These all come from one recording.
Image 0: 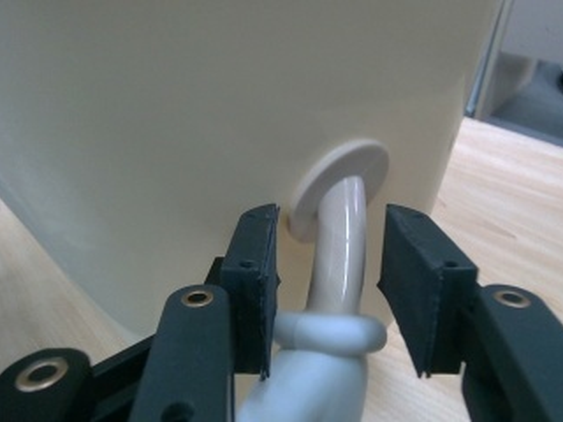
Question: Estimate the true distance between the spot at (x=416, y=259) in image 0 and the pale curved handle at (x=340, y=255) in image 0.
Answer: 20 mm.

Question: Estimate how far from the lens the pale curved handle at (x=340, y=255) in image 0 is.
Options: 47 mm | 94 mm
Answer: 94 mm

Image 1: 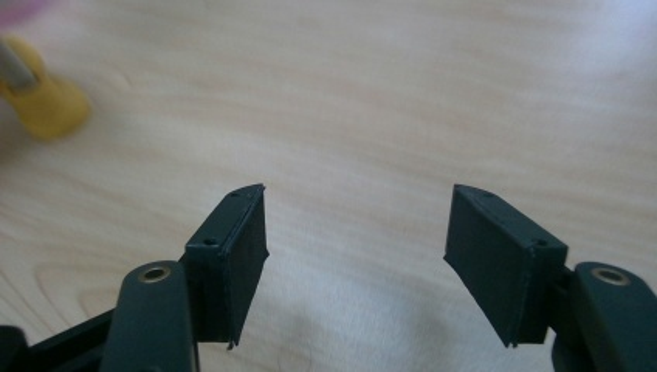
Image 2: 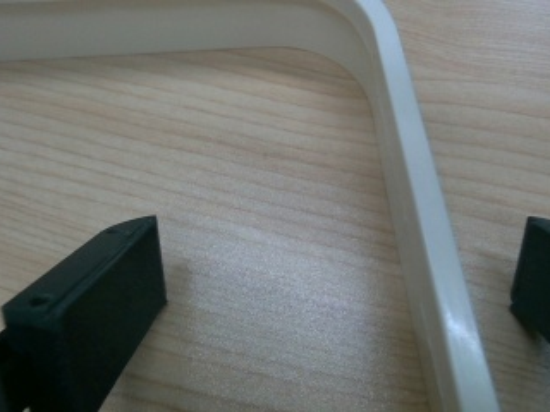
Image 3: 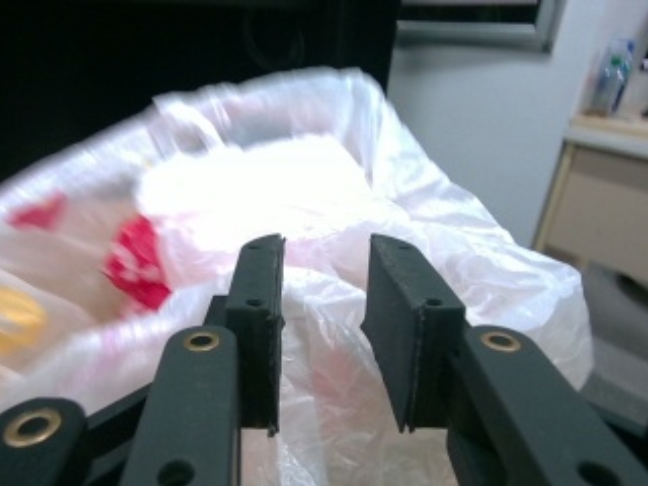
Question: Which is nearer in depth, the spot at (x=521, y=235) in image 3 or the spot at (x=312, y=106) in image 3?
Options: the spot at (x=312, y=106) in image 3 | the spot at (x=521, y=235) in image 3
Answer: the spot at (x=312, y=106) in image 3

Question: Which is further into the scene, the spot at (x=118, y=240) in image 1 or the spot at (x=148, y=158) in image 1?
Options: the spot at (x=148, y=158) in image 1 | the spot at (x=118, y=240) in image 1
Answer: the spot at (x=148, y=158) in image 1

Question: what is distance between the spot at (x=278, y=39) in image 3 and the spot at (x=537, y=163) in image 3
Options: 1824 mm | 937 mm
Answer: 937 mm

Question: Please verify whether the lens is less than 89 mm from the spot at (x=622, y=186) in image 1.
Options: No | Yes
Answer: No

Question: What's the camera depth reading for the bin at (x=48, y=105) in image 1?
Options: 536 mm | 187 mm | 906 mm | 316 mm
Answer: 187 mm

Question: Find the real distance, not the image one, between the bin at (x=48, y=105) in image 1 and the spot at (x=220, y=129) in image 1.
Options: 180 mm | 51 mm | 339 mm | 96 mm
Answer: 96 mm

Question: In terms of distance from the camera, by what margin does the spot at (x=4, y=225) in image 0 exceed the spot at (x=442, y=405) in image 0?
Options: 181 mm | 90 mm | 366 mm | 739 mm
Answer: 181 mm

